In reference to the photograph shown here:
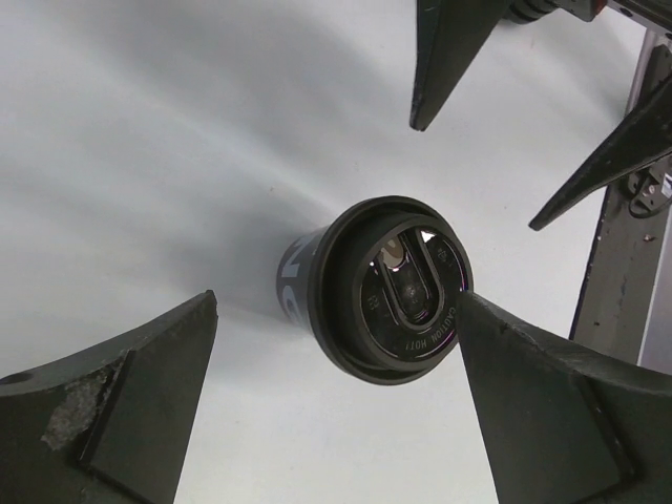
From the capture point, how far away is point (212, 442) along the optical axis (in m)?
0.248

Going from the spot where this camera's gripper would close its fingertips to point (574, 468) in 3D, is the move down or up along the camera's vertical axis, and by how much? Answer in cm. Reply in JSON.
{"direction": "down", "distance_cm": 2.2}

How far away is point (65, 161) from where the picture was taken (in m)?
0.214

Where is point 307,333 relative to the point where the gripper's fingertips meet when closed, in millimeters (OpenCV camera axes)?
(-20, 35, 128)

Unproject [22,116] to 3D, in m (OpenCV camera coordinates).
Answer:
(-0.160, -0.070, 0.205)

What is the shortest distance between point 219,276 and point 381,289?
0.113 metres

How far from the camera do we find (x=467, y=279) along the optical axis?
208mm

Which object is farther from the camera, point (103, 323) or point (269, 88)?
point (269, 88)

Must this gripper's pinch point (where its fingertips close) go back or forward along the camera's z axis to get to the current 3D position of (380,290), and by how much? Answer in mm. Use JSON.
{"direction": "forward", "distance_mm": 36}

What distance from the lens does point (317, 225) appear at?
11.11 inches

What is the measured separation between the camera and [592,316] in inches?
16.93

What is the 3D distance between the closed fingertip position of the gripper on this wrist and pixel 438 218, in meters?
0.080

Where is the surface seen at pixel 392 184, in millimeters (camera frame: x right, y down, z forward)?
(40, -54, 311)

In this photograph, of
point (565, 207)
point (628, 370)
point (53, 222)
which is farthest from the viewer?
point (53, 222)

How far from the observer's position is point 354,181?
0.296 m

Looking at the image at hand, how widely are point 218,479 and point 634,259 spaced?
486 millimetres

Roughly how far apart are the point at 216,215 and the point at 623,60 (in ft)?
1.640

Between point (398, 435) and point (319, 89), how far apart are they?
10.27 inches

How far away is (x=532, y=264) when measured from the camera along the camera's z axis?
0.389 metres

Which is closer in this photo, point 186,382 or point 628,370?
point 628,370

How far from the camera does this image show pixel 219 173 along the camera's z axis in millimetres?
251

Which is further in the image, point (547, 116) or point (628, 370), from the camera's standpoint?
point (547, 116)

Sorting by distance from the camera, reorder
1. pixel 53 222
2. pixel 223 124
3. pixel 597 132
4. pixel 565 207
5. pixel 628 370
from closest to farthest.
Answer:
pixel 628 370, pixel 565 207, pixel 53 222, pixel 223 124, pixel 597 132

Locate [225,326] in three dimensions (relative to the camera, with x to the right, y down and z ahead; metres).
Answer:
(-0.070, 0.044, 0.252)

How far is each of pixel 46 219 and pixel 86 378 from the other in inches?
6.88

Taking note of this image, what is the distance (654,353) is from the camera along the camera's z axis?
0.489m

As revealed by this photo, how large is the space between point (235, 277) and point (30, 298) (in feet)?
0.344
